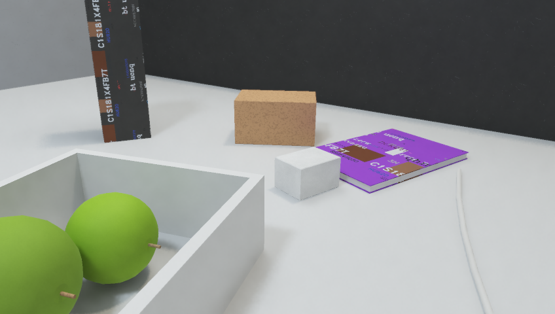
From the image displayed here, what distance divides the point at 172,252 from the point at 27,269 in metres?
0.148

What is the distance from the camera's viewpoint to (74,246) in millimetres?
287

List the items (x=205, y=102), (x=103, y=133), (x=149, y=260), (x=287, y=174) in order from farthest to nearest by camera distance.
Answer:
1. (x=205, y=102)
2. (x=103, y=133)
3. (x=287, y=174)
4. (x=149, y=260)

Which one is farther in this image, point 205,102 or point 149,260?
point 205,102

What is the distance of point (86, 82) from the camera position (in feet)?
3.690

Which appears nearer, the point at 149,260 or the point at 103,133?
the point at 149,260

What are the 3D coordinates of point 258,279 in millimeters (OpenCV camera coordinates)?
(-16, 102, 355)

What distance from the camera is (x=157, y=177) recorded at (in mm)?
396

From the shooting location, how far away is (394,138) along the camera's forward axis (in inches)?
26.70

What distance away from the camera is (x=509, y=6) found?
0.689 m

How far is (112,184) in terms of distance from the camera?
415 mm

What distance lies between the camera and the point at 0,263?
0.243 meters

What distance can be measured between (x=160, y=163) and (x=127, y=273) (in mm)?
109

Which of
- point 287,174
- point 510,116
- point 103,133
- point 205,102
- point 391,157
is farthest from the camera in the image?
point 205,102

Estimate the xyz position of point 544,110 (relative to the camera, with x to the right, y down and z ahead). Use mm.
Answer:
(440, -76, 704)

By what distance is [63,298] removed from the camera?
0.880ft

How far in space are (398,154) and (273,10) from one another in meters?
0.493

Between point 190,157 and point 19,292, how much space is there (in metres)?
0.382

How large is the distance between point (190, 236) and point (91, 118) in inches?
19.52

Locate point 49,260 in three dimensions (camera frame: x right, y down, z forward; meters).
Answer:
(-0.139, 0.063, 0.260)

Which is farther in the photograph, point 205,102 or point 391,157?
point 205,102

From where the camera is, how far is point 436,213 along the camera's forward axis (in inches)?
18.38

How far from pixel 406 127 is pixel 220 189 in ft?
1.609
